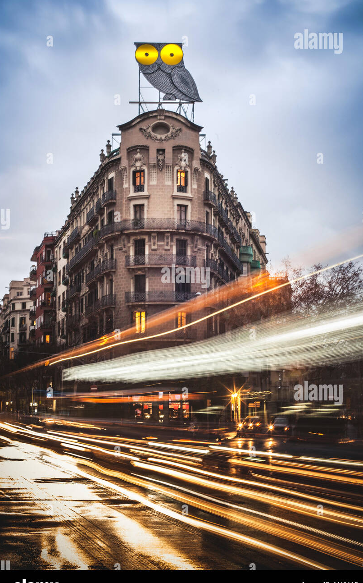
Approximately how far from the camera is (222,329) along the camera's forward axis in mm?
54820

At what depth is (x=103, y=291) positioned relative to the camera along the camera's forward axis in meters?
53.1

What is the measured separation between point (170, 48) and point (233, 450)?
40.1 metres

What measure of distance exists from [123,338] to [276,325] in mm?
14406

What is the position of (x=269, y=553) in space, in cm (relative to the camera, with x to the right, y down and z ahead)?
(106, 317, 715)

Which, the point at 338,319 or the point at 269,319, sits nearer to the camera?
the point at 338,319

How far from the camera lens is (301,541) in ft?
25.7

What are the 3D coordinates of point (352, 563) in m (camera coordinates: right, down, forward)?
(1.96, 3.11, 6.76)

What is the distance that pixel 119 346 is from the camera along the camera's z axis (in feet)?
158

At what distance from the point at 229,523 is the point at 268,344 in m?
26.8

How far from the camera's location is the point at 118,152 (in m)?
53.2

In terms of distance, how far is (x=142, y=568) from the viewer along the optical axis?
21.0ft

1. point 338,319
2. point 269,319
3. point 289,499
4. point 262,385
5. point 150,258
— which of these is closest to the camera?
point 289,499

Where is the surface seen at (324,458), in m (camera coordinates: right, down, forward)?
(4.92, 5.76, 20.44)

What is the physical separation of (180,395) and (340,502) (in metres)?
33.7

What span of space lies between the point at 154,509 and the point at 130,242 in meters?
40.8

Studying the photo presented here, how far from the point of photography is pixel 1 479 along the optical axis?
14.3 metres

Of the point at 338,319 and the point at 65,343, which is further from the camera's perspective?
the point at 65,343

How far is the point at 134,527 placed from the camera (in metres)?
8.68

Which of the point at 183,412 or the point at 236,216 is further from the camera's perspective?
the point at 236,216

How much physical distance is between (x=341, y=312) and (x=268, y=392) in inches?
543

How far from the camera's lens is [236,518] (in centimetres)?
944

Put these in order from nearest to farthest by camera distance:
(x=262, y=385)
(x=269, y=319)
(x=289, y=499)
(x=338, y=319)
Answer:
1. (x=289, y=499)
2. (x=338, y=319)
3. (x=269, y=319)
4. (x=262, y=385)
